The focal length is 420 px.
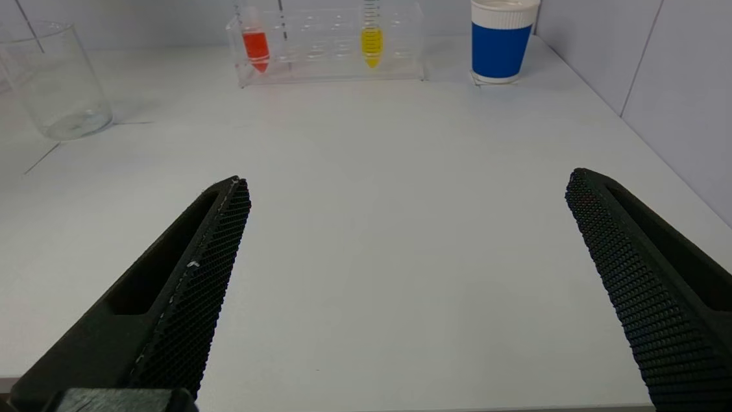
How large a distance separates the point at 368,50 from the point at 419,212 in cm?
27.4

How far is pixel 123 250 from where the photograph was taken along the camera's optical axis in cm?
31.4

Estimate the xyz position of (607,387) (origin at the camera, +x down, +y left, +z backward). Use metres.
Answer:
(0.093, -0.124, -0.213)

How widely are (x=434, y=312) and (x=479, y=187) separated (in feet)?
0.45

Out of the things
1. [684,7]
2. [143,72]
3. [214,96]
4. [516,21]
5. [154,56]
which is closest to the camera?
[684,7]

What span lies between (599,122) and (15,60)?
1.867 ft

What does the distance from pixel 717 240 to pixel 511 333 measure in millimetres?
180

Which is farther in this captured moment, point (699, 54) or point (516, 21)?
point (516, 21)

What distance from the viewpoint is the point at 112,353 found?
0.230ft

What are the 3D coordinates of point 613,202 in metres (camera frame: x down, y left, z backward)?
(-0.001, -0.061, -0.102)

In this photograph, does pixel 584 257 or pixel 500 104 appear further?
pixel 500 104

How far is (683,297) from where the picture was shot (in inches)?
3.00

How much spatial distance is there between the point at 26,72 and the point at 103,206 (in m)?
0.17

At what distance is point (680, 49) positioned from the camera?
347 millimetres

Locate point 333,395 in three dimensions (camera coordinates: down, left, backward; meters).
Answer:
(0.098, 0.017, -0.219)

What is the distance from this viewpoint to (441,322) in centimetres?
25.1

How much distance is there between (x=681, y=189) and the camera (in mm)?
339

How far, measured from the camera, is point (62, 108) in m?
0.43

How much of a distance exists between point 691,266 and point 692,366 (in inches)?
0.85

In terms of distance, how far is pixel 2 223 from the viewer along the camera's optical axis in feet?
1.13

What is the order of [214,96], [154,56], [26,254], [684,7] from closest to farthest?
[26,254] → [684,7] → [214,96] → [154,56]

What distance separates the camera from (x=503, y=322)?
248mm

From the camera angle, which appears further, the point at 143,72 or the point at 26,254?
the point at 143,72
